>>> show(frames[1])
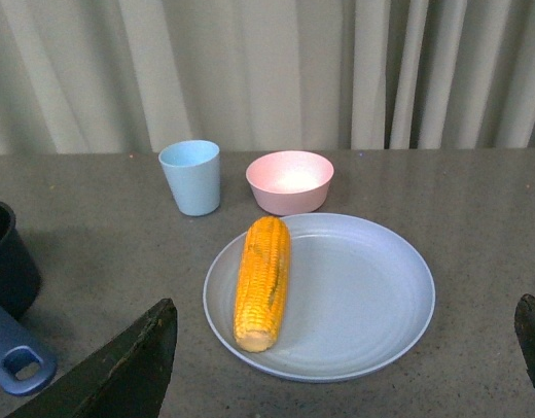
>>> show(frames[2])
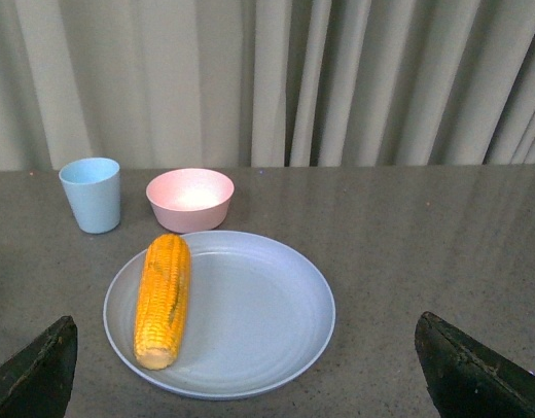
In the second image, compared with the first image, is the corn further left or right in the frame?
left
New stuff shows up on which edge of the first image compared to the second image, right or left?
left
